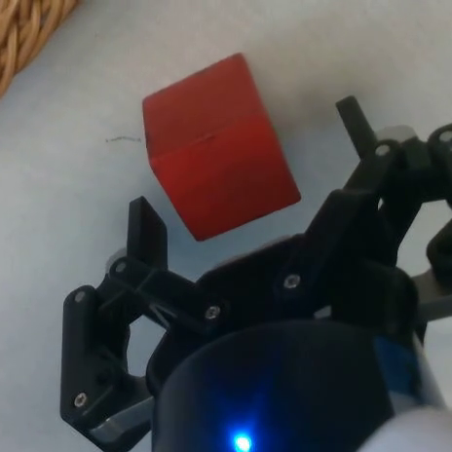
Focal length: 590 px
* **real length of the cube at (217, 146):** 7 centimeters
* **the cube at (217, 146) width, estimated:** 5 centimeters
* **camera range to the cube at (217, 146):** 22 centimeters
